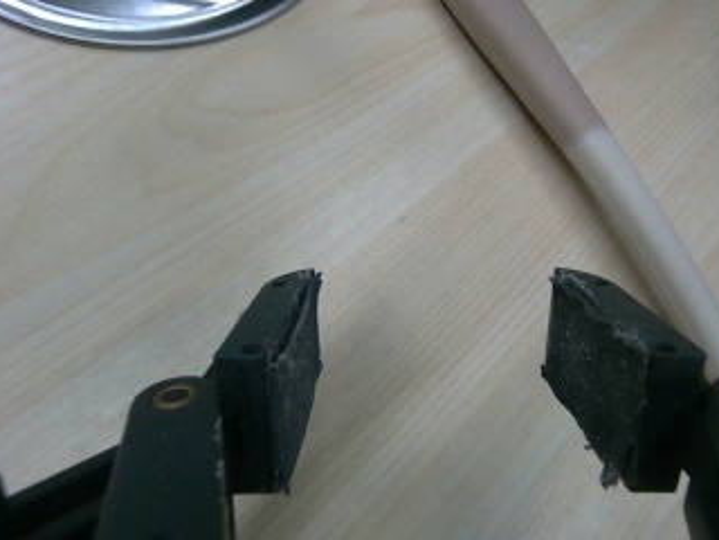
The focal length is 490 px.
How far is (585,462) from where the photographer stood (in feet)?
0.435

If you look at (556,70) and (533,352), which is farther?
(556,70)

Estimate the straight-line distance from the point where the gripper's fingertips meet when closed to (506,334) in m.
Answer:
0.042

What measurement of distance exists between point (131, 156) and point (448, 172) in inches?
3.81

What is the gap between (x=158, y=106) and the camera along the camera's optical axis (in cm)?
15.2

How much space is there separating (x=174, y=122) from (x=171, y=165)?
0.049ft

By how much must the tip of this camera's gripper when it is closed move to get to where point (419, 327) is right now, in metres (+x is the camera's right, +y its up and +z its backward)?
(-0.001, -0.010, -0.028)

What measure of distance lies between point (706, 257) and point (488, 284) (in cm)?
8.6

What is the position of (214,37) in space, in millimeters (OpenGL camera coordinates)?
(-47, 77, -163)

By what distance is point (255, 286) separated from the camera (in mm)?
137

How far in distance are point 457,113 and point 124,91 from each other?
0.352ft

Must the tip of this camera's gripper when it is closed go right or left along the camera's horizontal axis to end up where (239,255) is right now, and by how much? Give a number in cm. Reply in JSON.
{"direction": "left", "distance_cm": 5.2}

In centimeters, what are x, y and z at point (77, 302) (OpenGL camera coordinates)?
(-7.2, -0.8, -12.9)

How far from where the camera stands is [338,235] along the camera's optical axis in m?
0.146

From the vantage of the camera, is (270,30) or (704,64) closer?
(270,30)

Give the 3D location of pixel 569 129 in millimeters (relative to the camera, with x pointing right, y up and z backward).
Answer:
(72, 48, -161)

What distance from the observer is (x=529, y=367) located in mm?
140

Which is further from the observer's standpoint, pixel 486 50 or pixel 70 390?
pixel 486 50

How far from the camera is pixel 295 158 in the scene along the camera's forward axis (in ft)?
0.503

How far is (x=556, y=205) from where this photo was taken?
0.162 m

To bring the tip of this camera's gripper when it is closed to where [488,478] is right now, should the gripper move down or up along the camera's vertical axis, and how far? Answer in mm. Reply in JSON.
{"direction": "down", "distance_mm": 49}

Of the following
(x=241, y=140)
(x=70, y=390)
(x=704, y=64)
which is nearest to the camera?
(x=70, y=390)

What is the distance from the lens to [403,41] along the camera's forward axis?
0.581 ft

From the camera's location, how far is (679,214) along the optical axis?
0.554 feet

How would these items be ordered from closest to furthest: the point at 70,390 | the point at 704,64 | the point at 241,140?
the point at 70,390 < the point at 241,140 < the point at 704,64

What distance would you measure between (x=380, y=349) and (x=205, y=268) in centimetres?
5.3

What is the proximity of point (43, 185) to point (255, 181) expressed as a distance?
0.056 m
